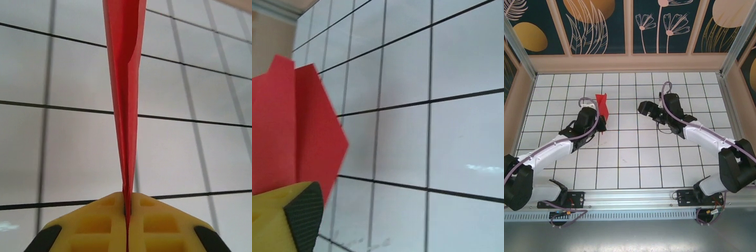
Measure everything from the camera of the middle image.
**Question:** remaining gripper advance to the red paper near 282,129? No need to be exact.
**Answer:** around 5 inches

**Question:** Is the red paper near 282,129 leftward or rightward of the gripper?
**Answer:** left

